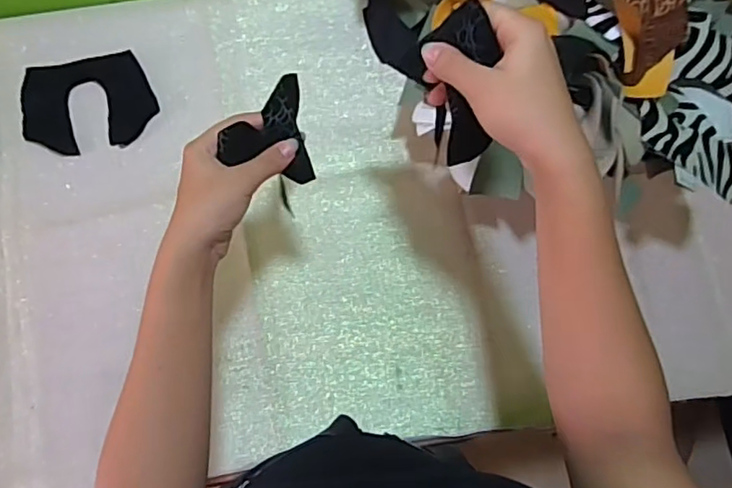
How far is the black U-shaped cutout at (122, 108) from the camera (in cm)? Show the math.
Endpoints: (22, 119), (156, 96)
True size ≈ 16.5 cm
Size in pixels = √((156 − 22)² + (119 − 96)²) = 136 px
Focal length ≈ 570 px
Depth = focal length × true size / size in pixels = 570 × 16.5 / 136 = 69.2 cm
